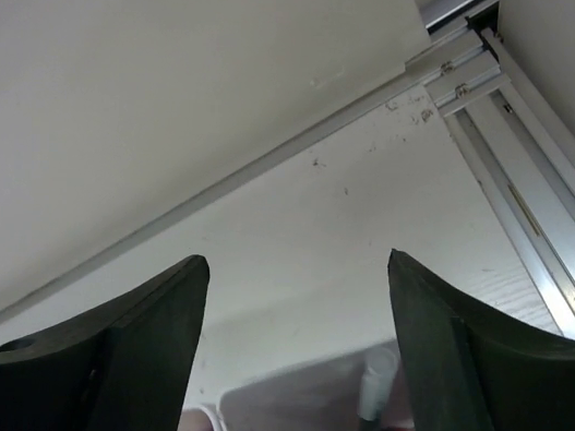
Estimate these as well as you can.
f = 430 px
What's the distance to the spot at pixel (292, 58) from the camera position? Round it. Approx. 0.34 m.
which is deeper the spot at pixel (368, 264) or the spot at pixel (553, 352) The spot at pixel (368, 264).
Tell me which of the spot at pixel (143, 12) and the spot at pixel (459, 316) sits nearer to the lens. The spot at pixel (459, 316).
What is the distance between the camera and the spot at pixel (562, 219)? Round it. Approx. 0.27 m.
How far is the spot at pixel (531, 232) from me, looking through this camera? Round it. Approx. 0.28 m.
